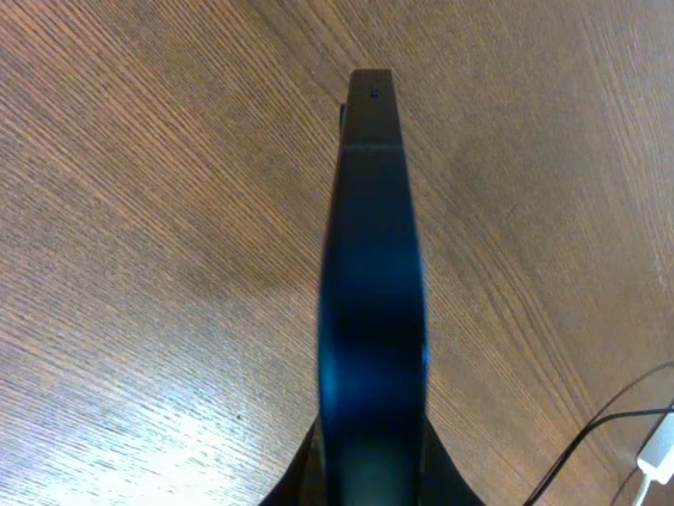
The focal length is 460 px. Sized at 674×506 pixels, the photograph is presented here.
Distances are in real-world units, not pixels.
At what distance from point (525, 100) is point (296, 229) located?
172 millimetres

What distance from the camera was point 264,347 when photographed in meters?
0.249

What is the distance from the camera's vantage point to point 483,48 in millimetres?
258

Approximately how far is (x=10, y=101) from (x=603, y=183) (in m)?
0.370

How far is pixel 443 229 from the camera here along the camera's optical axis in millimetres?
282

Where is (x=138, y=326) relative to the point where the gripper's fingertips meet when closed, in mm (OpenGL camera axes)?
(-98, 0, -122)

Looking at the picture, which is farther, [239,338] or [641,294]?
[641,294]

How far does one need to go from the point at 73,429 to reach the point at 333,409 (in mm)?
209

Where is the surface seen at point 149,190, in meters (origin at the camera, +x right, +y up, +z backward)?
(-0.080, 0.027, -0.203)

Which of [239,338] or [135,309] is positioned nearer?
[135,309]

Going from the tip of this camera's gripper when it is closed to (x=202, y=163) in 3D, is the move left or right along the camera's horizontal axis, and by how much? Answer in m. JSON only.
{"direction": "left", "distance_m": 0.067}

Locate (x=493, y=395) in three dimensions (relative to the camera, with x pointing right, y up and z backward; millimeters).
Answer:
(125, -114, -354)

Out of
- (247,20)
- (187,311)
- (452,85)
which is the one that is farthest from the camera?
(452,85)

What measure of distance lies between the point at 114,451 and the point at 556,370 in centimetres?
34.0

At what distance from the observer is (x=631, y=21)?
307mm

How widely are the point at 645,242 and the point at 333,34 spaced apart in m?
0.350

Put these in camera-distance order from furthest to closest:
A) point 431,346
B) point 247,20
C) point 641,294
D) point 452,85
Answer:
point 641,294, point 431,346, point 452,85, point 247,20

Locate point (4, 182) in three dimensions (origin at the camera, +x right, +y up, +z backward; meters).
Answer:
(-0.123, 0.026, -0.180)

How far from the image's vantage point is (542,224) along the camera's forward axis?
1.061 ft

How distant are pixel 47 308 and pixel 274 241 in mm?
100

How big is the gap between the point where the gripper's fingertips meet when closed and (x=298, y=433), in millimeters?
198

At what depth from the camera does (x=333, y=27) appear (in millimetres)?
217

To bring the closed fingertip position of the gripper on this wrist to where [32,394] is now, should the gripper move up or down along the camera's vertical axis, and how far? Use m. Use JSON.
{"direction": "down", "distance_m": 0.026}

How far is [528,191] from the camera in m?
0.307

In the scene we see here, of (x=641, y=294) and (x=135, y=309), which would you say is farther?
(x=641, y=294)

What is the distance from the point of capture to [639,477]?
0.541 metres

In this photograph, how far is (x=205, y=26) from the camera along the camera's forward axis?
0.194 m
